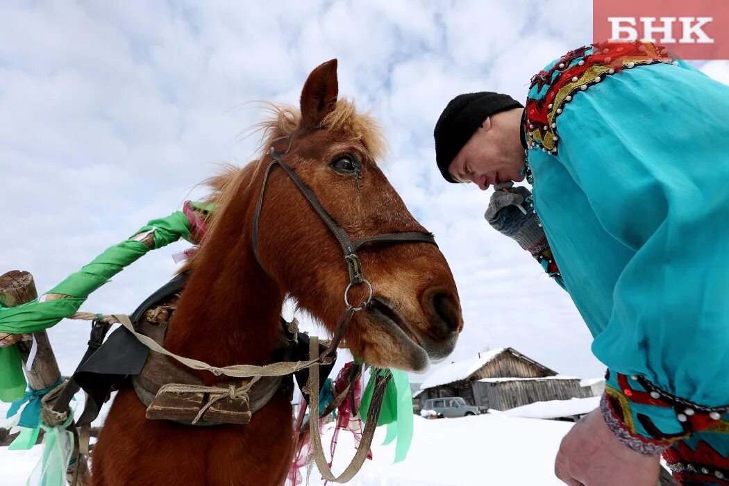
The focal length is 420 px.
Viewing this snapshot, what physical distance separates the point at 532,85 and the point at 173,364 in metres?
2.01

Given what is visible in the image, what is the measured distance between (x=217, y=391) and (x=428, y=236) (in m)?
1.24

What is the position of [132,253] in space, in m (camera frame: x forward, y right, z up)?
(2.63, -1.47, -0.06)

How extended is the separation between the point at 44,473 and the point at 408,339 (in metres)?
2.60

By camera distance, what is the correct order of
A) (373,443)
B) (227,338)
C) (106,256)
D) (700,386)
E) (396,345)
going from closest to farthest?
1. (700,386)
2. (396,345)
3. (227,338)
4. (106,256)
5. (373,443)

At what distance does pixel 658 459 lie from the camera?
30.3 inches

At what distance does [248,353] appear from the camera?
209 centimetres

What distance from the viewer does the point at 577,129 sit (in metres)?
0.88

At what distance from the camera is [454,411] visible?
866 inches

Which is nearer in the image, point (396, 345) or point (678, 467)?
point (678, 467)

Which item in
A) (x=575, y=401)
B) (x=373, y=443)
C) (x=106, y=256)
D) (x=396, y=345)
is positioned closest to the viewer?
(x=396, y=345)

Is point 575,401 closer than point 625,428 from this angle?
No

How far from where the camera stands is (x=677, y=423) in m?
0.69

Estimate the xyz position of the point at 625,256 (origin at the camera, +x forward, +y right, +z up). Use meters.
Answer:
(0.87, 0.55, -0.03)

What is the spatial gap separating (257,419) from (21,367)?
151 centimetres

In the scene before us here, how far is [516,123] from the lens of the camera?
1439 mm

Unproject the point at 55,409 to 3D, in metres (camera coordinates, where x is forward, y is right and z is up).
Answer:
(2.44, -1.82, -0.98)

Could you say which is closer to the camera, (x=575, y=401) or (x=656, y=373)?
(x=656, y=373)

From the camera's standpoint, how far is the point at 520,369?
27.1 meters

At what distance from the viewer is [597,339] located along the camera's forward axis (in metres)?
0.80

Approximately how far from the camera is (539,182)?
42.4 inches

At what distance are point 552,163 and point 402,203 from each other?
99cm

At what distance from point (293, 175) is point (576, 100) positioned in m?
1.38
